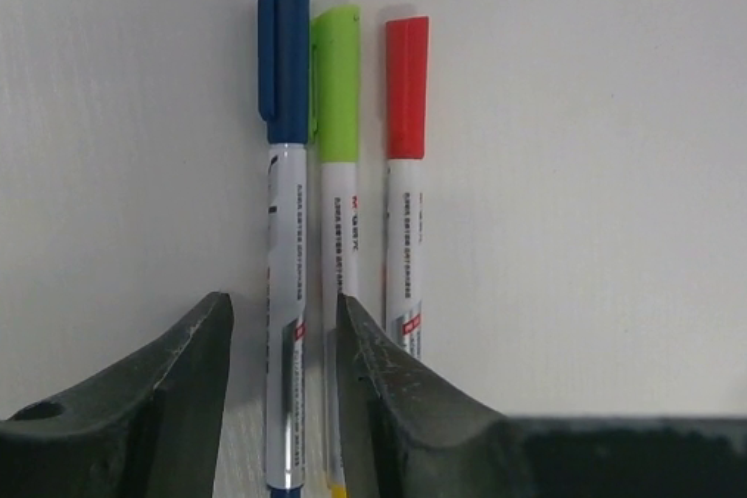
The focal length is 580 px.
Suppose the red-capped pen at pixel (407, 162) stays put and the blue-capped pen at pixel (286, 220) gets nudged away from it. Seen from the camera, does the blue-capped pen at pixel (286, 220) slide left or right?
left
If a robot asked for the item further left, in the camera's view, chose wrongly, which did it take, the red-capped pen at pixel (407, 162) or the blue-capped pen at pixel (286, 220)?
the red-capped pen
